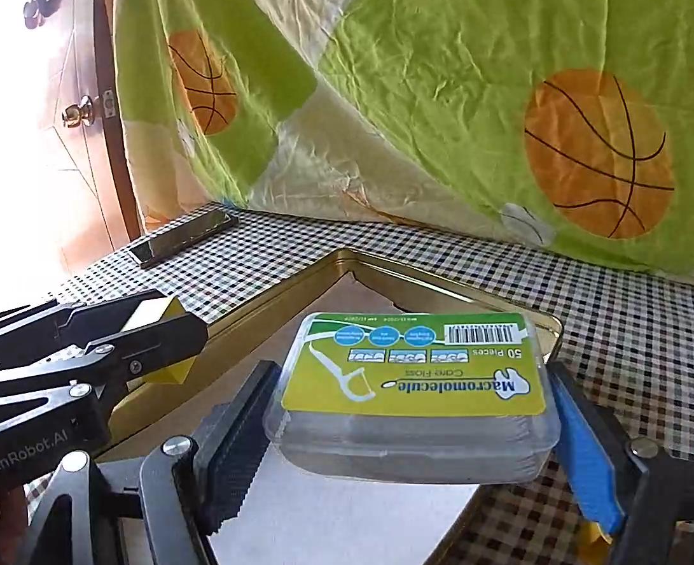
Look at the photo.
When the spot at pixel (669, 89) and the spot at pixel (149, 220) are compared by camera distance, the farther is the spot at pixel (149, 220).
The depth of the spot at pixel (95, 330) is 15.4 cm.
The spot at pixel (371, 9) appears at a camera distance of 32.0 cm.
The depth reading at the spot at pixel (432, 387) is 9.7 cm.
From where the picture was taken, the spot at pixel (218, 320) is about 26.1 cm away.
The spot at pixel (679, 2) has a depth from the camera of 16.9 cm.
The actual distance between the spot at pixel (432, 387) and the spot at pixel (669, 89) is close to 33.3 cm.
